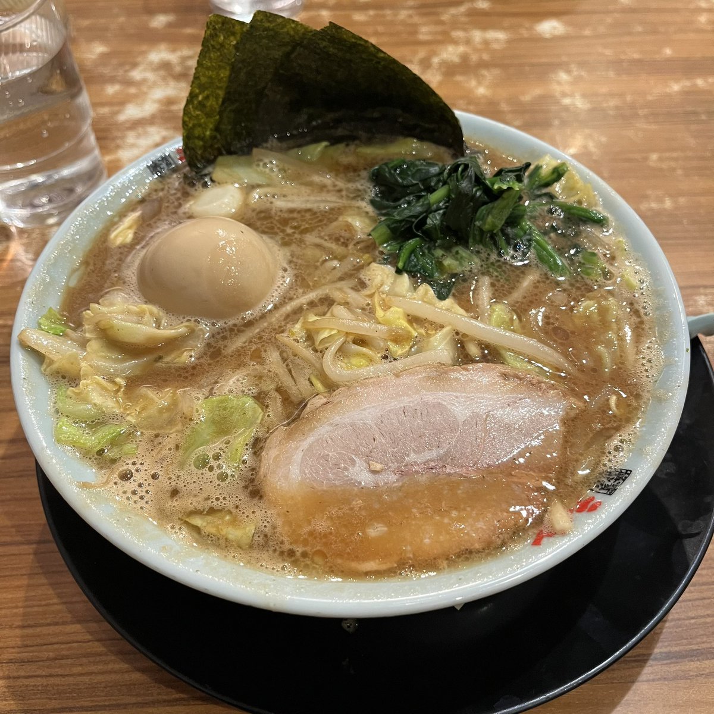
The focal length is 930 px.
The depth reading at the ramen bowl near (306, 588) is 9.9 inches.
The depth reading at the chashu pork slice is 10.9 inches.
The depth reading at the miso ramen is 11.9 inches.
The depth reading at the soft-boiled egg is 12.4 inches.
